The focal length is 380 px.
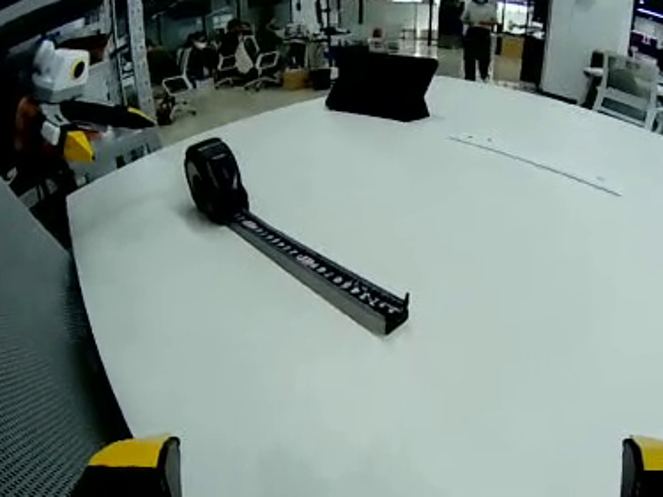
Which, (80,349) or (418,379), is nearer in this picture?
(418,379)

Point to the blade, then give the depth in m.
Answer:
(322,271), 0.306 m

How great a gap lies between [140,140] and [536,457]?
1268 millimetres

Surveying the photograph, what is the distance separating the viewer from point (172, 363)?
0.822 ft

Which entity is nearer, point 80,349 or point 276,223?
point 80,349

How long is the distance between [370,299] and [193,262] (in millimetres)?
186

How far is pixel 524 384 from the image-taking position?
8.10 inches

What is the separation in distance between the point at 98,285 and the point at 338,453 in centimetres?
30.3

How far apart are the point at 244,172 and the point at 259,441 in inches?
16.10

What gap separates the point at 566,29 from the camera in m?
3.997

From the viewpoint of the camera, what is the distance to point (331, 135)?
639 mm

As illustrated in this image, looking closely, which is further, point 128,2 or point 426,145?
point 128,2

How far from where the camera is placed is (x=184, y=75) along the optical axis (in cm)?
401.8

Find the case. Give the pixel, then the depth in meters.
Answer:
(216, 177), 0.384 meters

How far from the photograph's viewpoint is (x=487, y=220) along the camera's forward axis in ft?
1.219

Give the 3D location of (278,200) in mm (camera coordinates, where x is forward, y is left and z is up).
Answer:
(442, 64, 57)

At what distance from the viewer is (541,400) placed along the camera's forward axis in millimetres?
193

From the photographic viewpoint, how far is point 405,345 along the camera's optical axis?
9.71 inches

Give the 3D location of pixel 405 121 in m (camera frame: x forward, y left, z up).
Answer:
(0.687, -0.137, 0.248)
